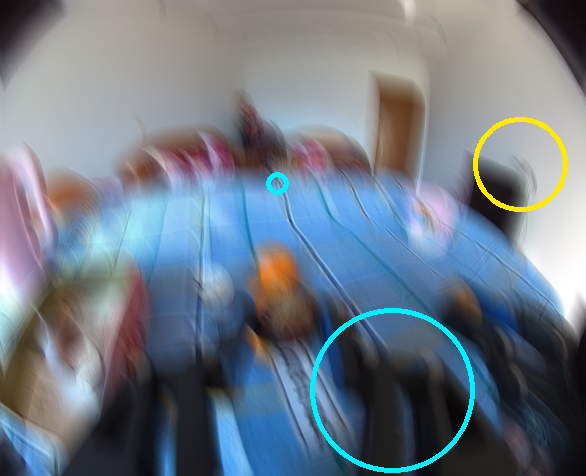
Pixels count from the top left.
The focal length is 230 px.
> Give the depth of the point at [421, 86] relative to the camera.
About 2.73 meters.
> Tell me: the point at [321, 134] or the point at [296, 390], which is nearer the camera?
The point at [296, 390].
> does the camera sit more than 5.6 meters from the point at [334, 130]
No.
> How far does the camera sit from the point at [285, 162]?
About 3.22 meters.
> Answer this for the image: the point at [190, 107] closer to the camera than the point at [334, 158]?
Yes.
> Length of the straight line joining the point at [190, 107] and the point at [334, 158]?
About 2.37 meters.
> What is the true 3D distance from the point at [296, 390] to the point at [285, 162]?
About 3.40 meters.
